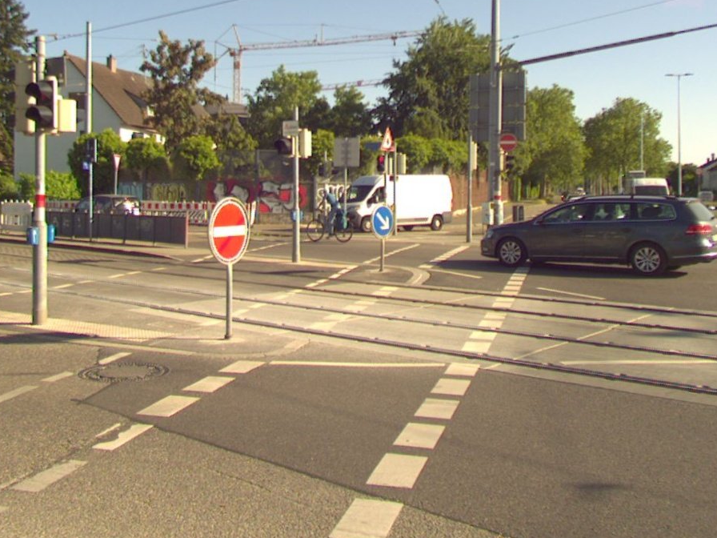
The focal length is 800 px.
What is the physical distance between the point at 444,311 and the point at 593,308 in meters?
2.01

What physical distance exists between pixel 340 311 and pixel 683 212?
803 cm

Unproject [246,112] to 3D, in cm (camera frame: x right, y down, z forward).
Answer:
(-1100, -1478, 7639)

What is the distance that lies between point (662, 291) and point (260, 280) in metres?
6.69

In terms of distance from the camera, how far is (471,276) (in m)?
15.2

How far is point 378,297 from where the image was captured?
12.3 m

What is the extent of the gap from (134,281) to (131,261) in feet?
15.7

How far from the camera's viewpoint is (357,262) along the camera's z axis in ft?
60.0

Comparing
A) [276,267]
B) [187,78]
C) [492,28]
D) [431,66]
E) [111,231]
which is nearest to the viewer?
[276,267]

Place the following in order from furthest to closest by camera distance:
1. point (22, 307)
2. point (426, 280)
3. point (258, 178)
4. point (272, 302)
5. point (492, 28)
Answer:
point (258, 178), point (492, 28), point (426, 280), point (272, 302), point (22, 307)

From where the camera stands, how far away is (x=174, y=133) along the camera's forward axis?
45550 millimetres

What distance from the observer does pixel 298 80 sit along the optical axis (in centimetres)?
7357

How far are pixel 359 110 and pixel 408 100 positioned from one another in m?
3.95

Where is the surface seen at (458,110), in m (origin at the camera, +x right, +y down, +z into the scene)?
(7.11, -11.05, 57.54)

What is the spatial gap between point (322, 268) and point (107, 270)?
15.2 ft

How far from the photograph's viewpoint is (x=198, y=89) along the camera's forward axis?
145 feet

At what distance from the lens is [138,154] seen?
38.6 m

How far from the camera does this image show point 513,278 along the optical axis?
15.1 metres

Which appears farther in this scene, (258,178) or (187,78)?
(187,78)

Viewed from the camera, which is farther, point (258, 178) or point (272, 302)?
point (258, 178)

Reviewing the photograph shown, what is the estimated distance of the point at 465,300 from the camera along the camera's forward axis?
11.9m

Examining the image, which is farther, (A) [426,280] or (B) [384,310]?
(A) [426,280]

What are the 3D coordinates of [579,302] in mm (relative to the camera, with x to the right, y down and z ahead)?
(3178, 442, 12009)
